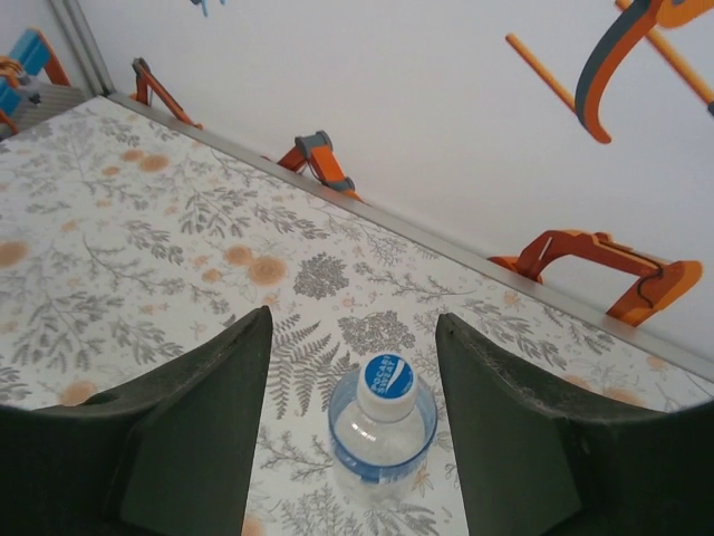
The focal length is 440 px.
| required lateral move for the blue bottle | Right |
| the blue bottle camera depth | 9.3 inches |
